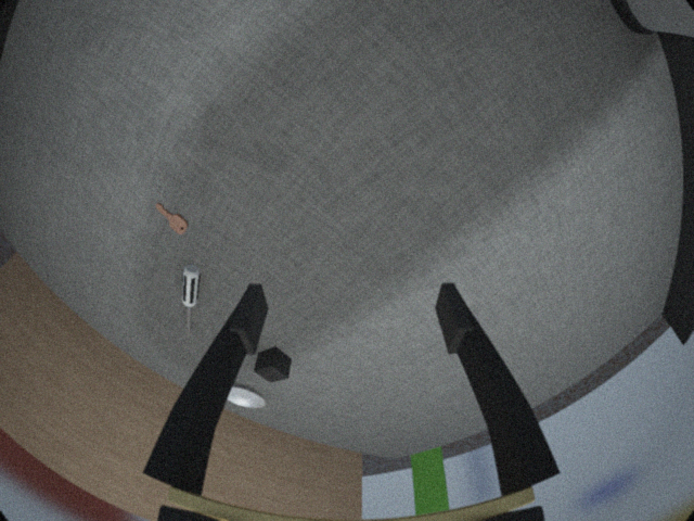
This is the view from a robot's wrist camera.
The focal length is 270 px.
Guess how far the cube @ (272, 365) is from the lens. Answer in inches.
12.7 in
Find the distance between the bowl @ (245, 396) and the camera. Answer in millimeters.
453 mm
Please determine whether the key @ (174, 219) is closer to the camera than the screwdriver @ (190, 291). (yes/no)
yes
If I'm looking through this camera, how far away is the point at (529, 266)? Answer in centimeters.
26.2 cm
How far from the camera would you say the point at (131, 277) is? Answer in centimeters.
28.2 cm
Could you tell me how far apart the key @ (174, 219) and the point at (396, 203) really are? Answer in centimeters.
22.0 cm
